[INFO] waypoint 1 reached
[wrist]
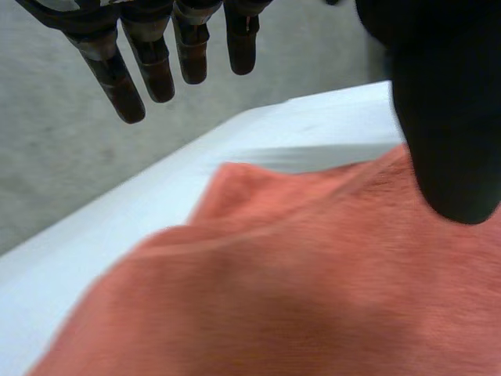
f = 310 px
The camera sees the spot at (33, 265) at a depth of 45.3 cm.
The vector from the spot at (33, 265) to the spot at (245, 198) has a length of 35.0 cm.
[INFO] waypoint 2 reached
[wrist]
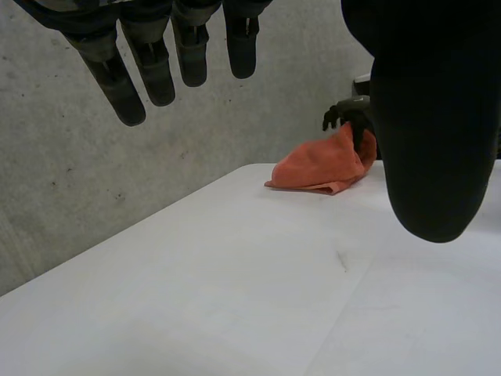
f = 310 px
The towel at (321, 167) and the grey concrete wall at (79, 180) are 49.5 cm apart.
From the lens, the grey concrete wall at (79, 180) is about 62.7 cm away.
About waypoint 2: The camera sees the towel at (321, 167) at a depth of 62.4 cm.
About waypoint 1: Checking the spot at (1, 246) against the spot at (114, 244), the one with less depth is the spot at (114, 244).
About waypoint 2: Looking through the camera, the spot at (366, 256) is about 40.3 cm away.
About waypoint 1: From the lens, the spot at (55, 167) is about 61.2 cm away.
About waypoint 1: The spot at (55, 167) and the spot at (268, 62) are 72.0 cm apart.
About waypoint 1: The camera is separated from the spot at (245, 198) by 34.9 cm.
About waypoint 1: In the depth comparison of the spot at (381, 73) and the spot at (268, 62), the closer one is the spot at (268, 62).
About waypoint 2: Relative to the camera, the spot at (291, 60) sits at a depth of 119.3 cm.
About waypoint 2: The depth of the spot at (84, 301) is 45.2 cm.
